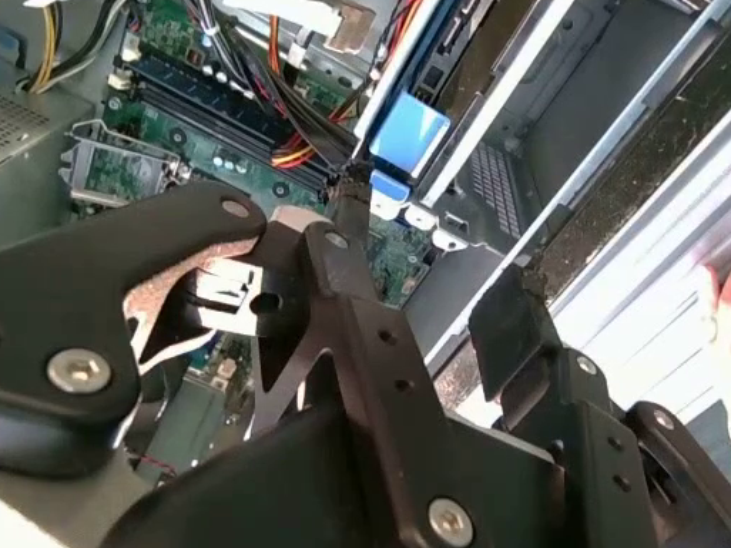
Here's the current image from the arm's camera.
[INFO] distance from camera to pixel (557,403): 10.2 centimeters
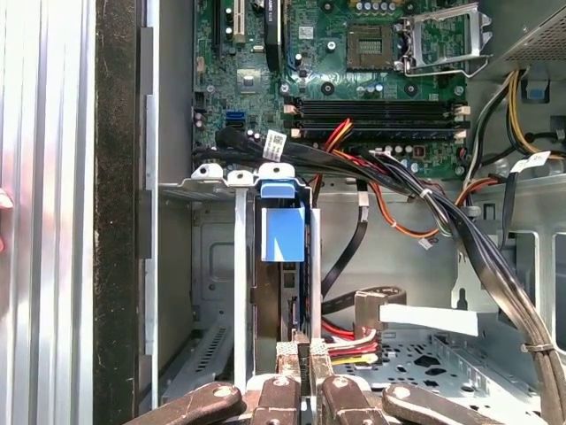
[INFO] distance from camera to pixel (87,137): 33.1 centimeters
